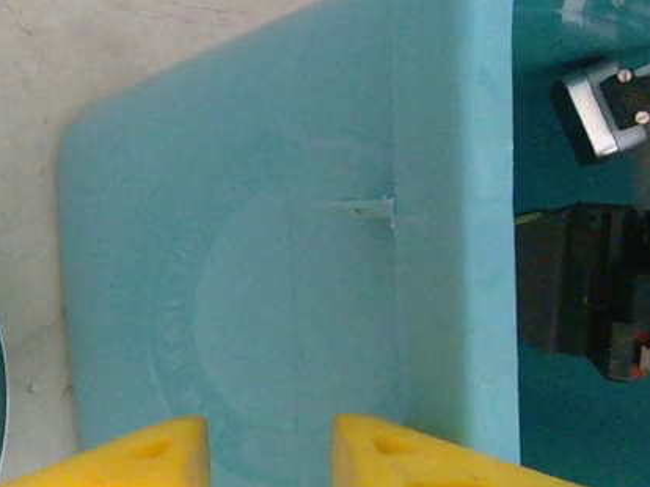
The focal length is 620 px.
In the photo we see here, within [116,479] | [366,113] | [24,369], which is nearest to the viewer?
[116,479]

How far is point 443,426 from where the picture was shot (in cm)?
9.3

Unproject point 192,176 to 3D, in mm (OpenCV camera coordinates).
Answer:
(-35, -18, 160)

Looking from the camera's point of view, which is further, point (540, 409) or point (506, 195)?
point (540, 409)

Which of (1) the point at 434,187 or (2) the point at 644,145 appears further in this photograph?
(2) the point at 644,145

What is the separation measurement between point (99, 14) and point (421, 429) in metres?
0.21

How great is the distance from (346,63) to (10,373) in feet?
0.55

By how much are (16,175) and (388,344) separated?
159mm

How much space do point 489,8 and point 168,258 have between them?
0.11 metres

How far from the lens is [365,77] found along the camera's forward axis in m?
0.12

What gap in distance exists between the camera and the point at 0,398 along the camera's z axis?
19.6cm

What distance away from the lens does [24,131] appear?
0.21 m

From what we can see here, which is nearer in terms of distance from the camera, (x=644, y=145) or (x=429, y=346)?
(x=429, y=346)

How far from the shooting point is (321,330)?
131 millimetres

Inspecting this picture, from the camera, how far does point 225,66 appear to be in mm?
154

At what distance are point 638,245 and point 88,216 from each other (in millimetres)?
209

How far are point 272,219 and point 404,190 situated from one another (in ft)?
0.16

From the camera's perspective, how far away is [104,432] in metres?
0.21

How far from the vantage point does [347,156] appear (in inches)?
4.83

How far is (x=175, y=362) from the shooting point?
0.17 metres

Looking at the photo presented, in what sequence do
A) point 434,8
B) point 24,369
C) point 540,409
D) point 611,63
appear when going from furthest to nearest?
point 540,409 → point 611,63 → point 24,369 → point 434,8

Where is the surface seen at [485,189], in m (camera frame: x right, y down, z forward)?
(0.023, -0.008, 0.093)

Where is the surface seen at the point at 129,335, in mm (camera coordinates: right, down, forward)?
(-61, 29, 190)
